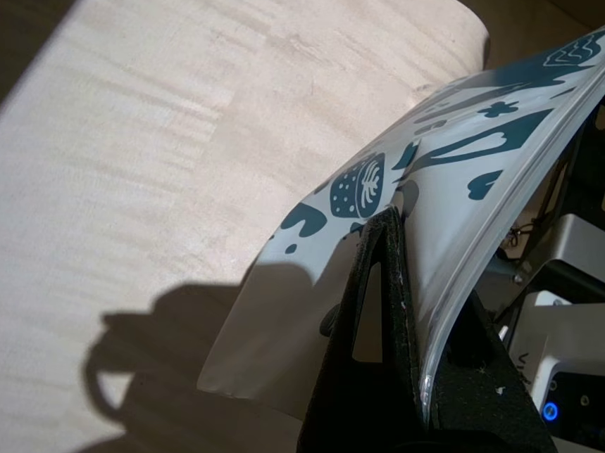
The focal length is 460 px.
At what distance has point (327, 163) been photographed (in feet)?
0.785

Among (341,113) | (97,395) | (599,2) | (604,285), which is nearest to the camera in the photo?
(97,395)

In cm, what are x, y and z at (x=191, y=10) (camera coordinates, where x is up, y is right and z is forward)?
(10.8, -5.4, 23.9)

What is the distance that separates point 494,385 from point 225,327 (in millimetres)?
150

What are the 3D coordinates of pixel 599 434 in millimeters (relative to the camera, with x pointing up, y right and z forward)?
(-192, 272, 385)

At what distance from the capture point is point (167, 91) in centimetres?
22.9

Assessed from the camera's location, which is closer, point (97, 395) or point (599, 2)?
point (97, 395)

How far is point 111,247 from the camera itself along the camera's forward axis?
0.689ft

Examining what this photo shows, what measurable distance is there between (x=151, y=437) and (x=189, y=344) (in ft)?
0.132

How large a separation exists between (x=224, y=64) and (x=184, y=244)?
0.093m

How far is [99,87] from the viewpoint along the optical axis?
222 millimetres

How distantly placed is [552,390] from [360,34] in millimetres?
359

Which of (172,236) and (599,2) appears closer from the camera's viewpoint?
(172,236)

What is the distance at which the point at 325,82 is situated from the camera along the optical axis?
0.248 metres

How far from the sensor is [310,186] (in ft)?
0.769

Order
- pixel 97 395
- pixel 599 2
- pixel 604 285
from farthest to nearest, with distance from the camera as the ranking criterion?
pixel 599 2 → pixel 604 285 → pixel 97 395

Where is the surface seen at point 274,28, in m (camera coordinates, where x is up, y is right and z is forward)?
(0.104, -0.014, 0.247)

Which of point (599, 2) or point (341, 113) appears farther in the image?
point (599, 2)

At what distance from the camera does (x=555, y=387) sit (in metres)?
0.398

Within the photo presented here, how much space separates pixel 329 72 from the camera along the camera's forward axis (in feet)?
0.819

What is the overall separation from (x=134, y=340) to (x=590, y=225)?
1.379ft

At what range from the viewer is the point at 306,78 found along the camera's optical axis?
246 millimetres

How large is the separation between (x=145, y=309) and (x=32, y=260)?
48 millimetres
